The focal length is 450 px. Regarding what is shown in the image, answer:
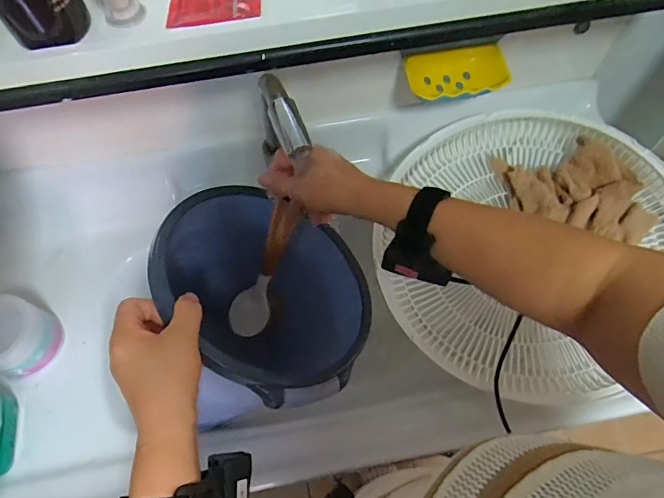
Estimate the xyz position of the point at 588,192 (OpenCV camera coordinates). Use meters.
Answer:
(0.329, -0.072, 0.576)

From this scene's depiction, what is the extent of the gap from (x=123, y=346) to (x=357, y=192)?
23.3 cm

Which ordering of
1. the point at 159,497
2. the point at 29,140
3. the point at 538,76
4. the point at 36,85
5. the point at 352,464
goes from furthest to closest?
the point at 538,76 → the point at 29,140 → the point at 352,464 → the point at 36,85 → the point at 159,497

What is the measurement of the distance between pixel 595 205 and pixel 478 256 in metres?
0.296

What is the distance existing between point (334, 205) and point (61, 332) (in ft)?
1.508

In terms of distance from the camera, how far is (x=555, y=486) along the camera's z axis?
203mm

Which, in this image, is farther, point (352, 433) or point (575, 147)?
point (575, 147)

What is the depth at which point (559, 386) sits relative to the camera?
0.548 m

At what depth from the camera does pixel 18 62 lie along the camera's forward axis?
40.4 cm

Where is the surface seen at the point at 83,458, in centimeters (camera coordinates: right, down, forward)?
(-31.4, 26.5, 57.9)

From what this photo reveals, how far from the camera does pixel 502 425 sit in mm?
507

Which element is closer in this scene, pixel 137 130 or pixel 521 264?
pixel 521 264

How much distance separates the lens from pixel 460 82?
1.888ft

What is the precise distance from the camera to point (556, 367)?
1.817 feet

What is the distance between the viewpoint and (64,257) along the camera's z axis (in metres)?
0.666

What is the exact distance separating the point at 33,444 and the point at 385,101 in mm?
648

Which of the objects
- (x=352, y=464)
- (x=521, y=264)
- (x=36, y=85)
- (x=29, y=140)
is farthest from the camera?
(x=29, y=140)

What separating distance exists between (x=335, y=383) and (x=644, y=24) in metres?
0.580

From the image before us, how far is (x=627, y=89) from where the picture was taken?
2.092 feet

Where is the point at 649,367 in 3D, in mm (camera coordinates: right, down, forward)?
(187, 70, 265)

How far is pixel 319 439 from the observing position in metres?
0.555

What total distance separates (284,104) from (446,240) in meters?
0.208

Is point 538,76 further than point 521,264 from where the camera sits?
Yes
